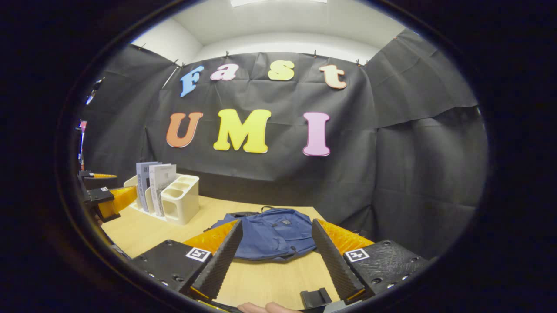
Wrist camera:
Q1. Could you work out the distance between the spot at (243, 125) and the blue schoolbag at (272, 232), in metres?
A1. 0.707

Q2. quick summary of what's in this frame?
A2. A fisheye view of a two-jaw gripper over a light wooden table with a blue bag and a white organizer on it, in front of a black cloth backdrop with colorful letters spelling "Fast UMI".

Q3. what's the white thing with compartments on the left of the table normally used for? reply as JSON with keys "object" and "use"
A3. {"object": "white organizer", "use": "holding and sorting small items"}

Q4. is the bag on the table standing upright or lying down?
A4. It's lying down on the table.

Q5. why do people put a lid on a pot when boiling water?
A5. It traps heat and steam, so the water boils faster.

